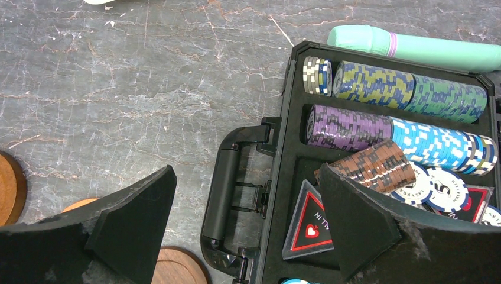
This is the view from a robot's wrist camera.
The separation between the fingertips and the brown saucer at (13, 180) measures 26.5 centimetres.
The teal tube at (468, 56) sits 31.5 centimetres from the gripper's fingertips.
